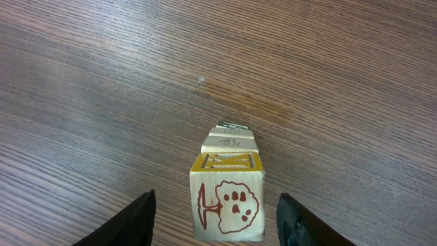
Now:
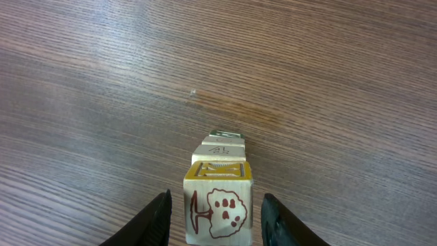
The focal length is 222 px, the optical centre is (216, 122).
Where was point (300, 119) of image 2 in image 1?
[310, 115]
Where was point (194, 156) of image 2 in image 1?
[203, 147]
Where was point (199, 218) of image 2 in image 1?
[207, 212]
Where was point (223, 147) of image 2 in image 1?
[233, 139]
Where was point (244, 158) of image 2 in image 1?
[255, 150]
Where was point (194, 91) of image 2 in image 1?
[202, 79]
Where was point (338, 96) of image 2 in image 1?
[352, 94]
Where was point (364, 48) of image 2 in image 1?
[384, 46]
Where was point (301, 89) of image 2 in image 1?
[314, 84]
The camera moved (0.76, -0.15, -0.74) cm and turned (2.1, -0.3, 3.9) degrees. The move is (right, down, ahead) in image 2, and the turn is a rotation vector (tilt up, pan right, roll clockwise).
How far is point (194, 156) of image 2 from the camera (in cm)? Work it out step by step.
In image 1: (203, 147)
Lens distortion: small
Without the rotation = (203, 147) rotated by (-2.1, 0.3, -3.9) degrees = (206, 156)
Parallax in x = 206 - 194 = 12 px
Pixels from centre = 206 - 216 = -10 px
Depth = (focal length × move right - pixels from centre × move ahead) / parallax = (222 × 0.76 - (-10) × (-0.74)) / 12 = (168.72 - 7.4) / 12 = 161.32 / 12 = 13.4 cm
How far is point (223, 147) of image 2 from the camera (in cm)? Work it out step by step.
In image 1: (233, 139)
Lens distortion: small
Without the rotation = (233, 139) rotated by (-2.1, 0.3, -3.9) degrees = (236, 146)
Parallax in x = 236 - 223 = 13 px
Pixels from centre = 236 - 216 = 20 px
Depth = (focal length × move right - pixels from centre × move ahead) / parallax = (222 × 0.76 - 20 × (-0.74)) / 13 = (168.72 - (-14.8)) / 13 = 183.52 / 13 = 14.1 cm
